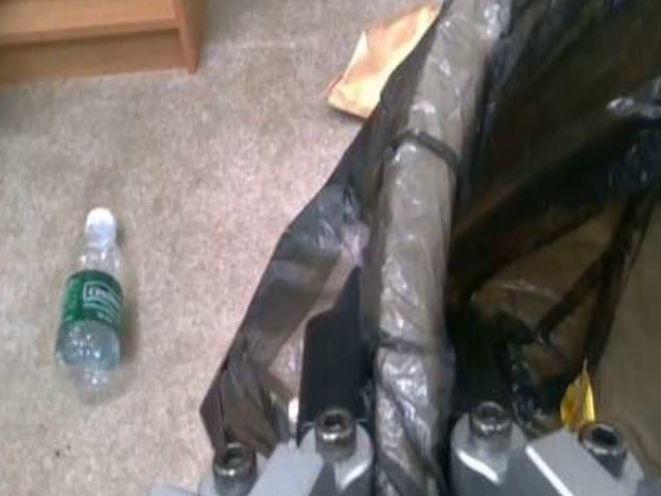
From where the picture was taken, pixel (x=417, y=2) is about 90 centimetres away.
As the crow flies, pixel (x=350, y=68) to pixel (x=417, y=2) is 23 centimetres.
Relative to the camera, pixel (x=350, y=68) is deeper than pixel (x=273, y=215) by 11 centimetres.
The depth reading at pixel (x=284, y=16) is 88 centimetres.
